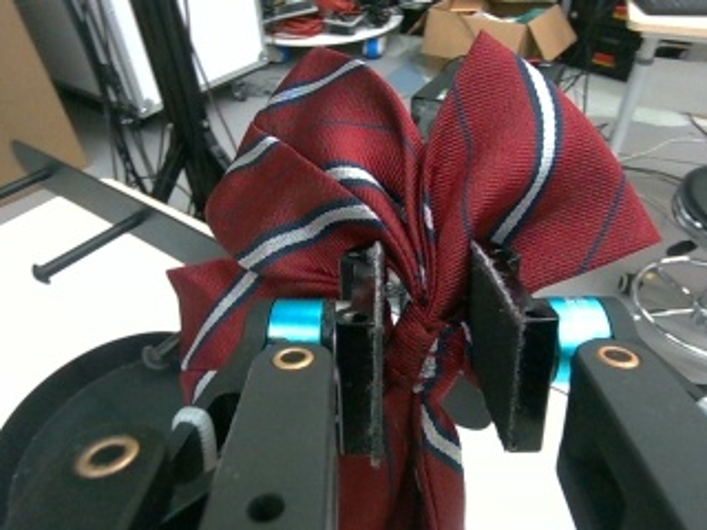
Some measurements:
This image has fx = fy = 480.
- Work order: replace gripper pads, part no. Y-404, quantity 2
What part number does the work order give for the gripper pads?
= Y-404
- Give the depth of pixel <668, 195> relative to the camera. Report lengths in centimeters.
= 169.6
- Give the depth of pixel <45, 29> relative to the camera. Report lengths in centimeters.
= 186.2
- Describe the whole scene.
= In the foreground, black gripper jaws sit on either side of a gathered piece of striped fabric that looks like a necktie, with a white tabletop below. Behind it are a black stand, an open cardboard box, cables and other equipment. Part of a stool with a shiny metal base is at the right edge.
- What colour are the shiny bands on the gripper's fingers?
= They are bright blue.
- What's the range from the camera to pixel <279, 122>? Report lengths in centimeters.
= 11.9
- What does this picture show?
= A two-jawed gripper is positioned around a bunched, striped necktie above a white table in a cluttered room.
